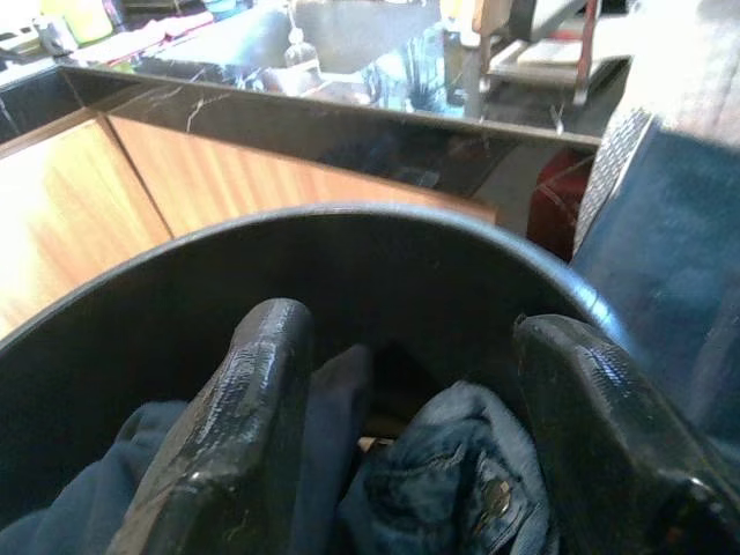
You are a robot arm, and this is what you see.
Looking at this photo, what's the depth of the dark navy cloth at [117, 496]? Measure in mm. A rough figure will do.
174 millimetres.
How far apart are the point at [45, 265] and the dark navy cloth at [117, 496] in real space, point to point? Measure in mm. A rough figure will do.
1030 millimetres.
Say how much deeper the point at [179, 170] sits than the point at [263, 232]. Measure in mm. A rough figure will do.
692 millimetres.
How much distance separates the camera from the point at [45, 265]? Measure in mm. A rough figure will do.
998 millimetres.
